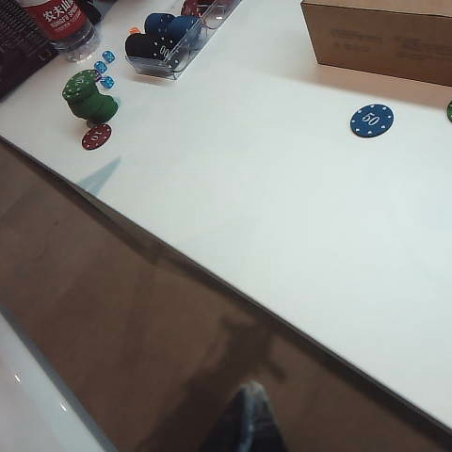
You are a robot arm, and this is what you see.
distance from camera to the blue chip located at [374, 118]? (Unit: mm) Just the number.
Answer:
386
Test: the blue chip located at [374, 118] width greater than 50 millimetres? (yes/no)
Answer:
No.
